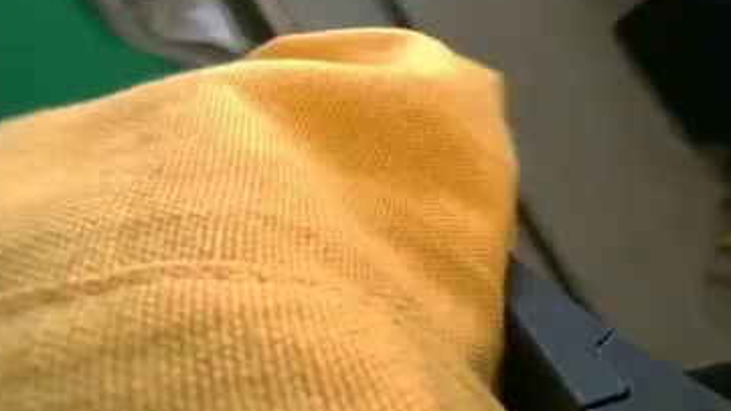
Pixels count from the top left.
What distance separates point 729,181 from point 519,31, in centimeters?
Estimated: 119.0 cm.
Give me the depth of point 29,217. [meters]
It's roughly 0.070 m from the lens.
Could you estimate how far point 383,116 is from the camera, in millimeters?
Looks like 83 mm.
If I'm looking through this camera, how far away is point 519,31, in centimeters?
I'd say 235.8 cm.
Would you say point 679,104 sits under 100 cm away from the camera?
Nope
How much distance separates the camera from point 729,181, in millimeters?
Roughly 2706 mm.
